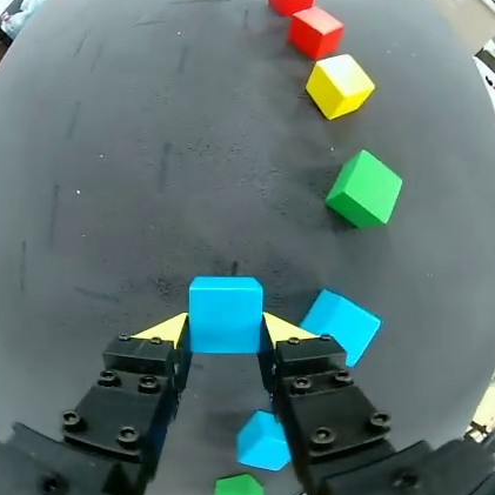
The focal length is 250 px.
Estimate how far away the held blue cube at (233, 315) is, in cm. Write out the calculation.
Actual size ≈ 3.0 cm
Edge pixels: (188, 315), (261, 315)
Apparent size = 261 - 188 = 73 px
Depth = focal length · actual size / apparent size = 250 · 3.0 / 73 = 10.3 cm
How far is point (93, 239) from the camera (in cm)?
14.9
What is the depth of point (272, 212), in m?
0.145
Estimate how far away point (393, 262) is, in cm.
13.7
